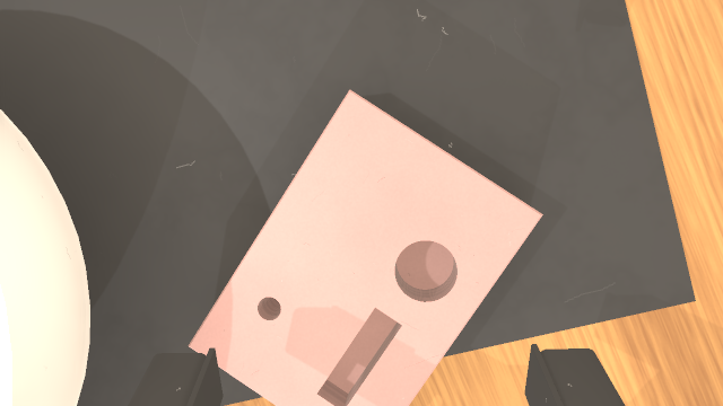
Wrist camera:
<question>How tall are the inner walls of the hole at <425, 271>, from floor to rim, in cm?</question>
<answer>1.5 cm.</answer>
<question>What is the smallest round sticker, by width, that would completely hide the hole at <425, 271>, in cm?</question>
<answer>1.8 cm.</answer>
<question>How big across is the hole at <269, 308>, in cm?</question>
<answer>0.7 cm.</answer>
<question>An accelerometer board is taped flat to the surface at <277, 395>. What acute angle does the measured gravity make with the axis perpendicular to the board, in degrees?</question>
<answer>0°.</answer>
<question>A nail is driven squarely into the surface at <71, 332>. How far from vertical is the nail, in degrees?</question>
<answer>77°.</answer>
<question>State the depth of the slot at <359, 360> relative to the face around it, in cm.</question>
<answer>1.2 cm.</answer>
